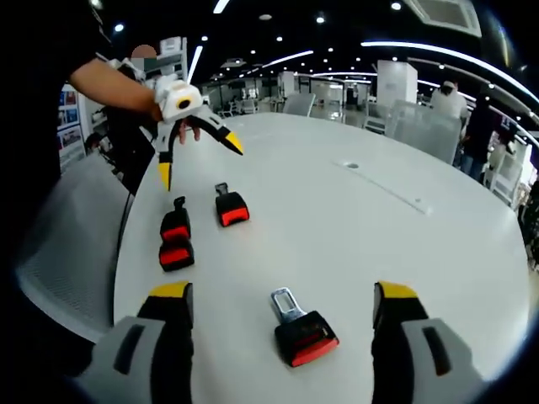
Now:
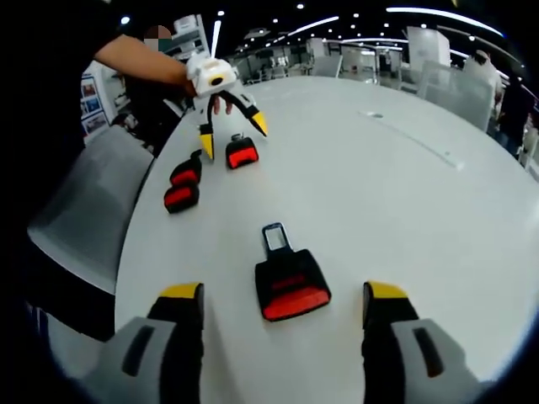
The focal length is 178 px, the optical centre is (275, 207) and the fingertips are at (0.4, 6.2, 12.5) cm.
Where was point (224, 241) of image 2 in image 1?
[233, 305]
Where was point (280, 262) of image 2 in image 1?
[296, 324]
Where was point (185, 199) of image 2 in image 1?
[183, 260]
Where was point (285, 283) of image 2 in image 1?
[305, 340]
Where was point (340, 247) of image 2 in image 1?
[340, 304]
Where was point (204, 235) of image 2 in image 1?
[209, 298]
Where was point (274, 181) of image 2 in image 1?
[268, 242]
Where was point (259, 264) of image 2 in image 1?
[278, 327]
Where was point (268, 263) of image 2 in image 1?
[284, 325]
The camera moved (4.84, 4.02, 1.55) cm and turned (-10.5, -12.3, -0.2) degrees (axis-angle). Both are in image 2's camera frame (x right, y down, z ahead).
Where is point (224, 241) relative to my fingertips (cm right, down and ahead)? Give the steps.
Same point in image 1: (233, 305)
Lens distortion: significant, but it mostly cancels in the depth
Without the rotation = (233, 305) rotated by (10.5, 12.3, 0.2) degrees = (273, 264)
Parallax in x = 273 − 224 = 49 px
Pixels from centre = 273 − 275 = -2 px
Depth = (focal length × move right − pixels from centre × move ahead) / parallax = (178 × 4.84 − (-2) × 1.55) / 49 = (861.52 − (-3.1)) / 49 = 864.62 / 49 = 17.6 cm
Right of the camera ≈ -5.3 cm
Down from the camera ≈ 3.5 cm
Offset = (right, down, depth) − fingertips = (-5.3, 3.5, 17.6) − (0.4, 6.2, 12.5) = (-5.7, -2.7, 5.1) cm
Would closing now pinch that exact spot? no
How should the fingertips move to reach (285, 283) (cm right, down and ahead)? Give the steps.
Same point in image 1: (305, 340)
Lens distortion: too large to triangulate
Depth by eye ≈ 11.7 cm
Right of the camera ≈ 0.7 cm
Down from the camera ≈ 5.3 cm
Offset = (right, down, depth) − fingertips = (0.7, 5.3, 11.7) − (0.4, 6.2, 12.5) = (0.3, -0.9, -0.8) cm
Would closing now pinch that exact spot? yes
